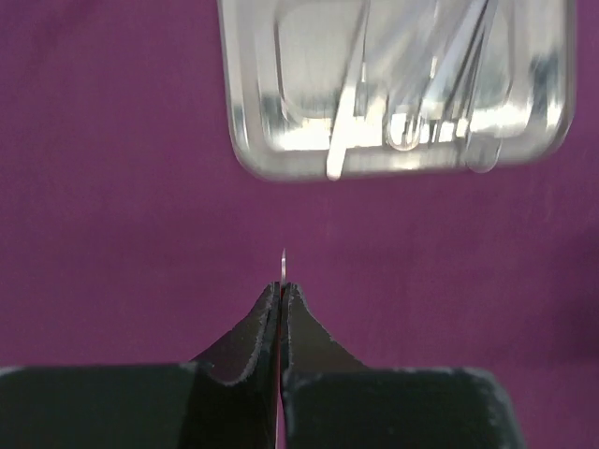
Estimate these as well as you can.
**Question:** What's the depth of the tray located at (243,139) in this frame in inches?
**Answer:** Roughly 10.5 inches

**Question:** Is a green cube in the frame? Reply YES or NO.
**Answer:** NO

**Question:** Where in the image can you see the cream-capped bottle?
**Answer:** Can't see any cream-capped bottle

